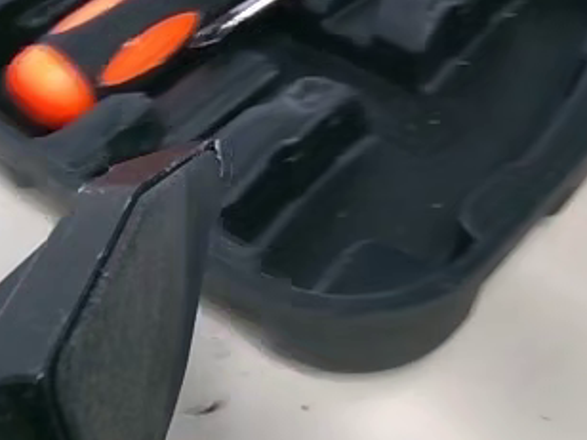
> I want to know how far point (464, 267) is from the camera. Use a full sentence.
The estimated depth of point (464, 267) from the camera is 138 mm.
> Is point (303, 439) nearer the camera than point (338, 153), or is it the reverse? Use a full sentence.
Between point (303, 439) and point (338, 153), the one more in the foreground is point (303, 439).
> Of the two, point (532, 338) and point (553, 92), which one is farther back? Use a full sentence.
Checking point (532, 338) against point (553, 92), the farther from the camera turns out to be point (553, 92).
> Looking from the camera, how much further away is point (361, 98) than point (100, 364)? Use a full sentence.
From the viewpoint, point (361, 98) is farther than point (100, 364) by approximately 125 mm.
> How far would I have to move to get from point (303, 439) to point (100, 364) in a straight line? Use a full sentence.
The 3D distance between point (303, 439) and point (100, 364) comes to 80 mm.
